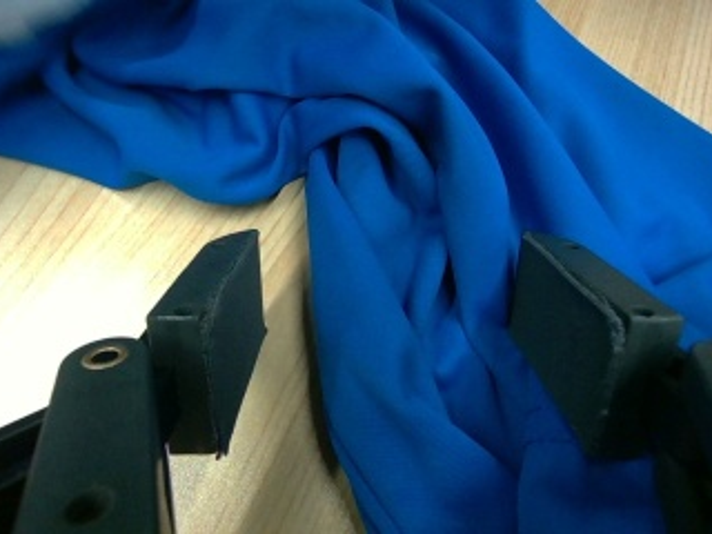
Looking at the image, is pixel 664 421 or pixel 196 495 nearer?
pixel 664 421

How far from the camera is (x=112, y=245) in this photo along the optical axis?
0.373 ft

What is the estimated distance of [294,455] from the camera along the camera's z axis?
0.314 ft

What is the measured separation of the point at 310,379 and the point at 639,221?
8.3cm

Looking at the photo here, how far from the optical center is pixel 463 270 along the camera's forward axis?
10.0 cm

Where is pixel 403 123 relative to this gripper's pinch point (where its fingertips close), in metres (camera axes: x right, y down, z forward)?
(0.003, -0.040, 0.000)

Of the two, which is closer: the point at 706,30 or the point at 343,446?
the point at 343,446

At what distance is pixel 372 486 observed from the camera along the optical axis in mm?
79

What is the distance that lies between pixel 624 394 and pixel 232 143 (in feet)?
0.297

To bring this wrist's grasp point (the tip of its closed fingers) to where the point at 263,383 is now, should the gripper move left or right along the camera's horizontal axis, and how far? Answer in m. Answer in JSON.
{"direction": "left", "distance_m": 0.028}

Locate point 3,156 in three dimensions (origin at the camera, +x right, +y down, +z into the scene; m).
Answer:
(-0.093, -0.029, 0.124)

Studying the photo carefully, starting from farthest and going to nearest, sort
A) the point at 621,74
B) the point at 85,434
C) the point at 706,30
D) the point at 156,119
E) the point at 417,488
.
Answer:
the point at 706,30 > the point at 621,74 > the point at 156,119 > the point at 417,488 > the point at 85,434

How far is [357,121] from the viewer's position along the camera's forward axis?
110 mm

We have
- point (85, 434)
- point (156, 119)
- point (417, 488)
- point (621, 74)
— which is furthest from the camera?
point (621, 74)

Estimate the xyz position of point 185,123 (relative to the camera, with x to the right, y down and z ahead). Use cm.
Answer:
(-4.0, -3.4, 11.2)

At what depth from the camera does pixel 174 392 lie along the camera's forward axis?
2.77 inches

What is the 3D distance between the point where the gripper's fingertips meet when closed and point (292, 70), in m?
0.058

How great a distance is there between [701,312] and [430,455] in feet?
0.216

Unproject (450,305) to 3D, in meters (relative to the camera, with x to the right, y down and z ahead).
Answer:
(0.020, 0.008, 0.102)

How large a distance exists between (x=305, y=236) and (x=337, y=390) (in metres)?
0.035

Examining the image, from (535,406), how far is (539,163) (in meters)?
0.054

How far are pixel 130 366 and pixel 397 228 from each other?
0.061 metres

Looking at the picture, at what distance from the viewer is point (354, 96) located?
0.113 m

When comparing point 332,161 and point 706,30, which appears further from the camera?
point 706,30

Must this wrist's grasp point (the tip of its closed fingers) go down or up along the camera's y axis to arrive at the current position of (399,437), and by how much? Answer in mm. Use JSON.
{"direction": "down", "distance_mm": 22}

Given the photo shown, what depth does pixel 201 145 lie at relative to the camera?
0.108 meters

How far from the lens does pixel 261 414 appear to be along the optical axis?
99 mm
